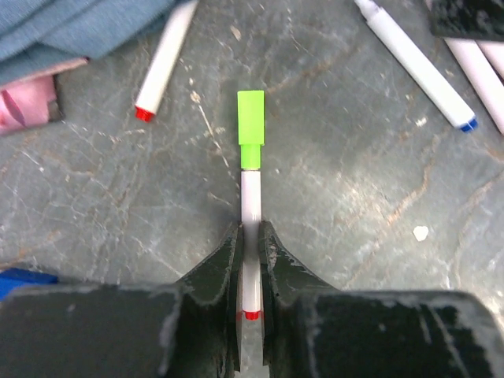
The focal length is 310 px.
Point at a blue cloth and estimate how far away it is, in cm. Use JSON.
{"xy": [44, 33], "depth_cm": 11.7}
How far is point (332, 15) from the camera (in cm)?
14.7
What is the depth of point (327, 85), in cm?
14.8
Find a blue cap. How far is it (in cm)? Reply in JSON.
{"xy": [471, 125], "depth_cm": 14.3}
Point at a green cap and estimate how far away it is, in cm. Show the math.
Pixel: (250, 100)
Edge pixels: (251, 90), (251, 168)
Size in pixels = 168 - 90 = 78 px
Real size ≈ 3.4 cm
Depth = focal length * real size / size in pixels = 310 * 3.4 / 78 = 13.5 cm
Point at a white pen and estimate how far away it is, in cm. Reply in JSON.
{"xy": [457, 112], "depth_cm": 14.3}
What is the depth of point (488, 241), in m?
0.15
